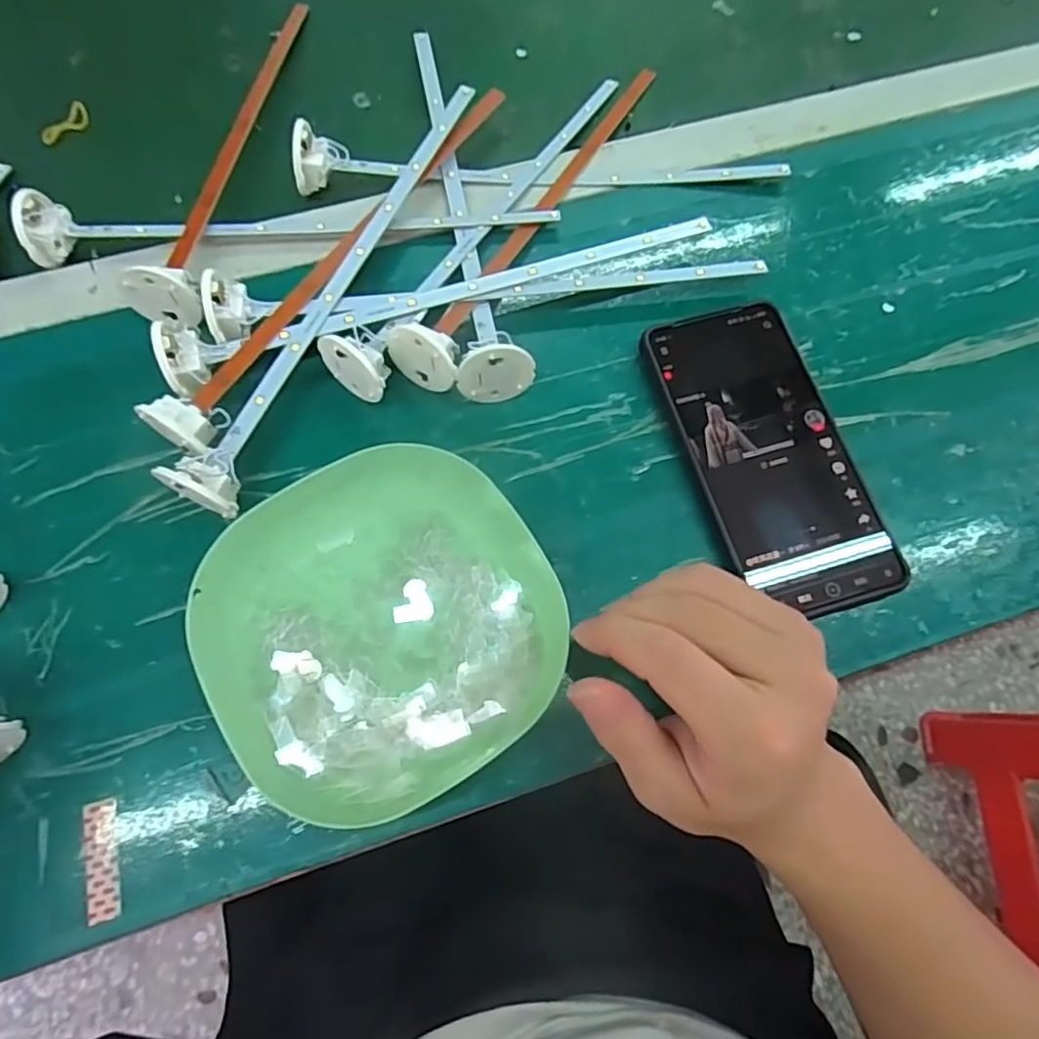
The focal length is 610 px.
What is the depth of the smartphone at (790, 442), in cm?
30.2
